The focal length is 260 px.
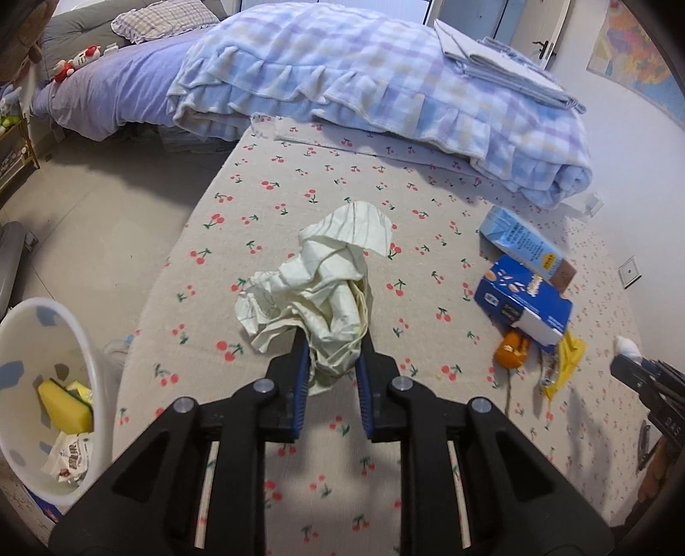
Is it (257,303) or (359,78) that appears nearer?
(257,303)

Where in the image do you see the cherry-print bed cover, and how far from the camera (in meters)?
(266, 205), 0.223 meters

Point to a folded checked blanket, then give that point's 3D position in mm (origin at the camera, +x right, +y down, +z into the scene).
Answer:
[385, 86], at (63, -219, 255)

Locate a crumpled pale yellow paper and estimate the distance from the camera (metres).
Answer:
(325, 282), 0.109 metres

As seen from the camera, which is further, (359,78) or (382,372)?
(359,78)

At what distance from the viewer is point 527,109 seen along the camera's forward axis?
0.234 m

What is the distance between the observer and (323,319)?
10.8 cm

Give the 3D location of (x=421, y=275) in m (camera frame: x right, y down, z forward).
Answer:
(0.075, 0.005, 0.212)

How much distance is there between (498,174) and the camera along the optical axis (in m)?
0.286

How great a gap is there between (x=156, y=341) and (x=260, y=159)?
208 millimetres

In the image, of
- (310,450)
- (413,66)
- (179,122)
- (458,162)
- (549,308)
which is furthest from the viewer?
(179,122)

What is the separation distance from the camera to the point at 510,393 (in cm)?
16.2

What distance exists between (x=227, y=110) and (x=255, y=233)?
264 millimetres

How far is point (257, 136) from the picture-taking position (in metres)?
0.286

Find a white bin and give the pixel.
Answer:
(85,341)

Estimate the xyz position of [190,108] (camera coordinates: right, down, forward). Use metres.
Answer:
(-0.225, -0.255, 0.315)

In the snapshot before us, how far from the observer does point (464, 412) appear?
0.064 metres

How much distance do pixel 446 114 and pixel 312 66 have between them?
0.182 m

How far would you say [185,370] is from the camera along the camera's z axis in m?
0.135

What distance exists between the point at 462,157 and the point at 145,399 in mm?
429

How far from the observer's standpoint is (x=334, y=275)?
0.110 m
